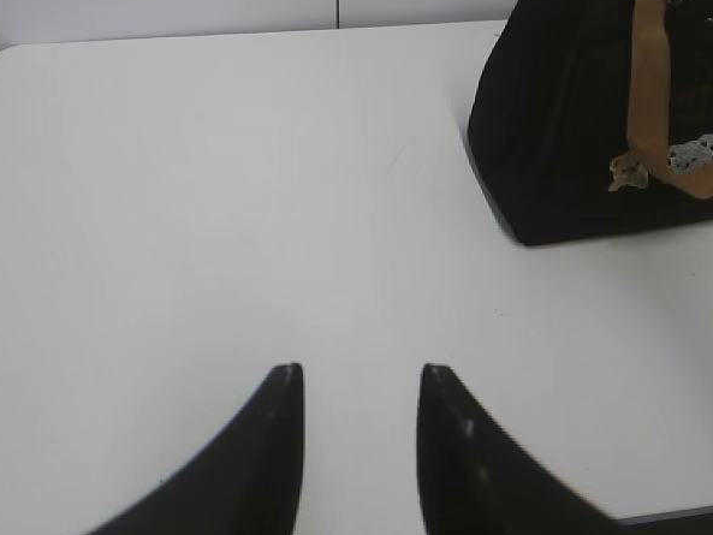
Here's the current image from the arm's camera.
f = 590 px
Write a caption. A dark bag rests at the edge of a bare white surface as a gripper hovers nearby.
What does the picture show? It shows a mostly empty white surface with a black fabric item with a brown strap in the upper right and two dark gripper fingers at the bottom.
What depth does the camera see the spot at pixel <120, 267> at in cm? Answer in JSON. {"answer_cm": 39.0}
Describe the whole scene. A plain white surface fills most of the view. A black, bag-like item with a brown strap and small animal-like trinkets sits in the top right corner. Two blurry dark gripper fingers reach in from the bottom edge.
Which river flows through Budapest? The Danube flows through Budapest.
